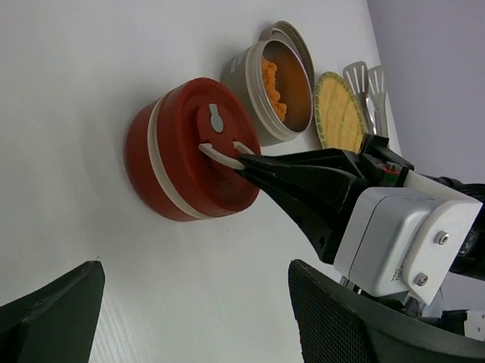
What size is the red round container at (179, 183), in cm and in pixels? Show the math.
Physical span ≈ 10.4 cm
Opposite edges: (171, 91), (213, 218)
Span in pixels = sqrt((213 - 171)^2 + (218 - 91)^2) = 134 px
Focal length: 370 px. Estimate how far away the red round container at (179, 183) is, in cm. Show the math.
Distance from the camera = focal length * physical span / span in pixels = 370 * 10.4 / 134 = 28.7 cm
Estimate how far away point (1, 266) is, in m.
0.240
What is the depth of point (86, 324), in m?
0.128
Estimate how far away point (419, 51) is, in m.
0.830
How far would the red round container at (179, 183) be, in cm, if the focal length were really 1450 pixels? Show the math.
Distance from the camera = focal length * physical span / span in pixels = 1450 * 10.4 / 134 = 112.5 cm
